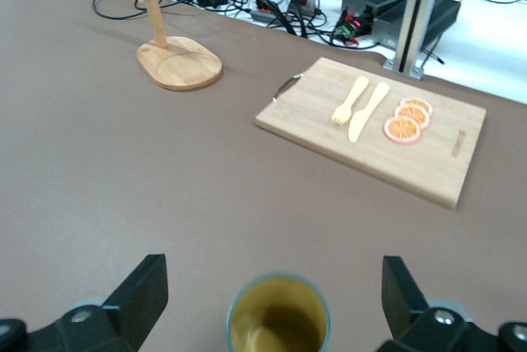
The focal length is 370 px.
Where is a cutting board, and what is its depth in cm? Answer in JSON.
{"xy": [429, 167], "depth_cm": 53.2}
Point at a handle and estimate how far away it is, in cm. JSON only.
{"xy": [362, 81], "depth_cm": 68.3}
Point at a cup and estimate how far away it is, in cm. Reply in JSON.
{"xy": [278, 317], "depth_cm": 35.7}
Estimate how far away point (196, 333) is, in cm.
36.8
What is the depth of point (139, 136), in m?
0.587
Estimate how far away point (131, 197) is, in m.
0.494
